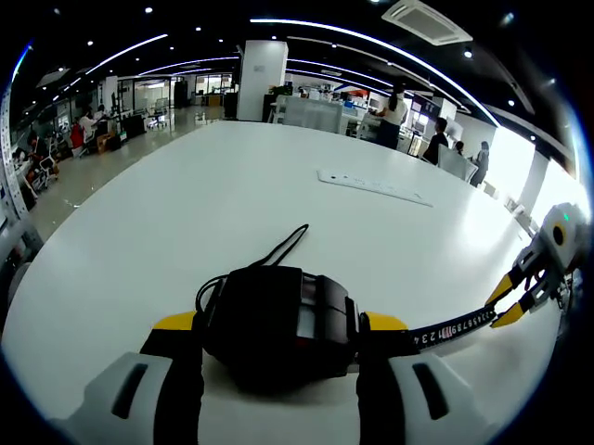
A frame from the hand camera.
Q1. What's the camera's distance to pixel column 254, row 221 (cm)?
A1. 24.6 cm

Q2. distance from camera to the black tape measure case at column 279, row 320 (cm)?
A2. 7.0 cm

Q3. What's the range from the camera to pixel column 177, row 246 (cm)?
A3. 19.2 cm

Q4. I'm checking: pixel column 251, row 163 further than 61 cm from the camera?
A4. no

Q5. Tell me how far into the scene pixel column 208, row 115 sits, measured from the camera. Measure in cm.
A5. 425.6 cm

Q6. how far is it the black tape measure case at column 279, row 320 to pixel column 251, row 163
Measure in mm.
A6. 374 mm

